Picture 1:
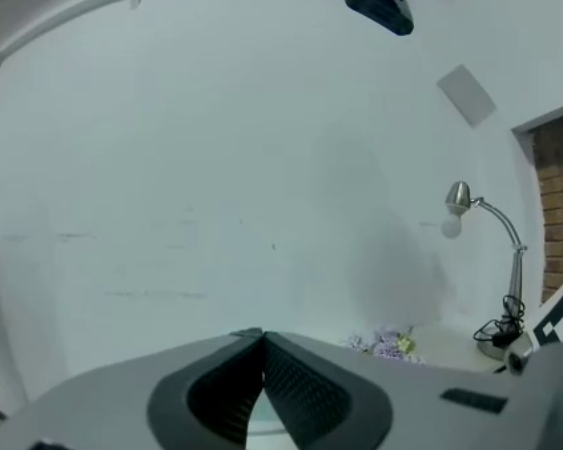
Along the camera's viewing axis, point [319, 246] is 48 cm out.
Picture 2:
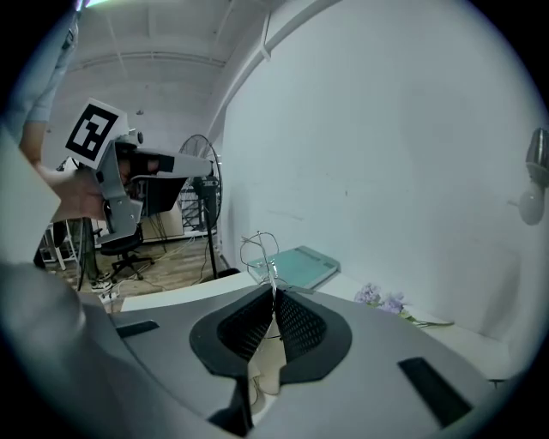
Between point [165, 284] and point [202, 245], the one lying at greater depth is point [202, 245].
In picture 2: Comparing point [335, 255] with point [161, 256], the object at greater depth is point [161, 256].
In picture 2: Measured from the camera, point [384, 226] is 27 cm away.
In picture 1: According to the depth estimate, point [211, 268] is 44 cm from the camera.
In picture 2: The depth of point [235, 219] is 116 cm.
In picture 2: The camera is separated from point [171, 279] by 129 cm.
